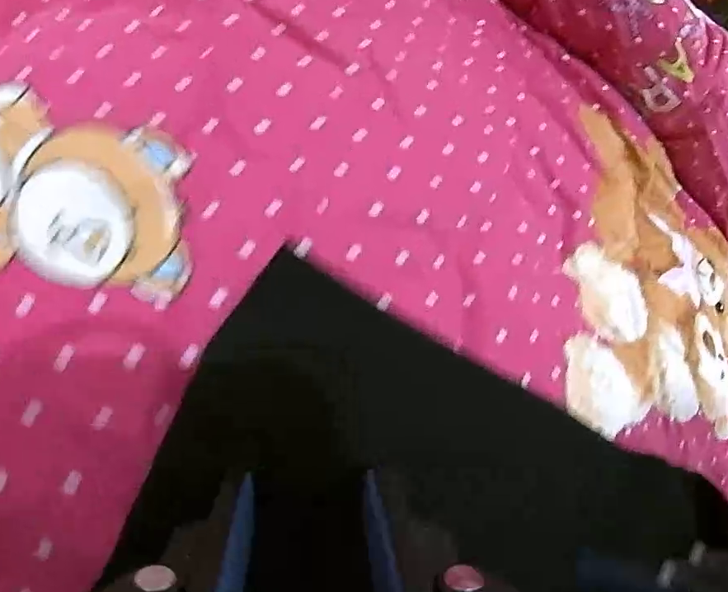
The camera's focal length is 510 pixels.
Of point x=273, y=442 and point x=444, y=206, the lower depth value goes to point x=273, y=442.
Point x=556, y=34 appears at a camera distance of 302 millimetres.
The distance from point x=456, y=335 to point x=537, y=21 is 250 millimetres.
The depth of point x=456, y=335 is 187 millimetres.
